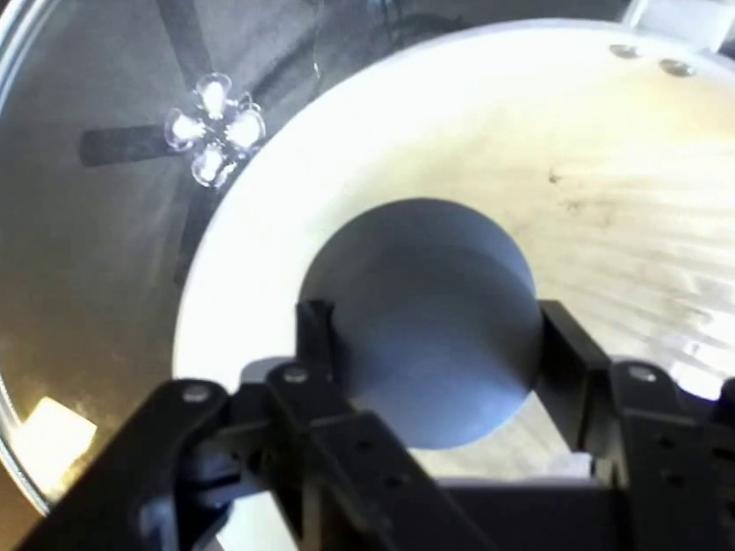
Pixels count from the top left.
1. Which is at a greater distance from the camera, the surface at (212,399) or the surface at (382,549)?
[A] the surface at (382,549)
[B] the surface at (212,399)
[B]
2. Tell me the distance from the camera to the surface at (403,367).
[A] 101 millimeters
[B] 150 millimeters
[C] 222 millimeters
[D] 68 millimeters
[B]
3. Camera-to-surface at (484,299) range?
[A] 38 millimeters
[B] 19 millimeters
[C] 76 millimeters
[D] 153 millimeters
[D]
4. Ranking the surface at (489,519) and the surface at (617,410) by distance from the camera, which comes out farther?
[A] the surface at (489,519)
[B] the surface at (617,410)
[B]
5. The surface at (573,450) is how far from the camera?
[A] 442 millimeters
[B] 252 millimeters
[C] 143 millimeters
[C]
